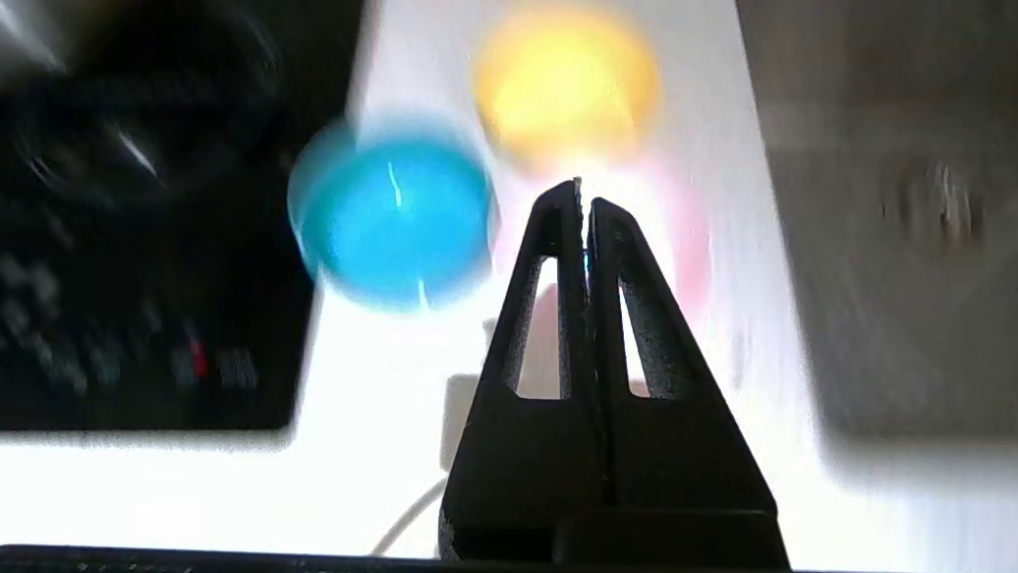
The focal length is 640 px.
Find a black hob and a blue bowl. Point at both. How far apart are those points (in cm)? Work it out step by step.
Black hob: at (101, 288), depth ~ 38.9 cm
Blue bowl: at (389, 200), depth ~ 41.1 cm
Offset across the image ~ 18.1 cm
Depth offset = 41.1 - 38.9 = 2.2 cm
Total distance = sqrt(offset across the image**2 + depth offset**2) = sqrt(18.1**2 + 2.2**2) = 18.2 cm
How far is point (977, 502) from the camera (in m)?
0.318
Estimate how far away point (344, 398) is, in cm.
35.8
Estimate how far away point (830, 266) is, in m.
0.383
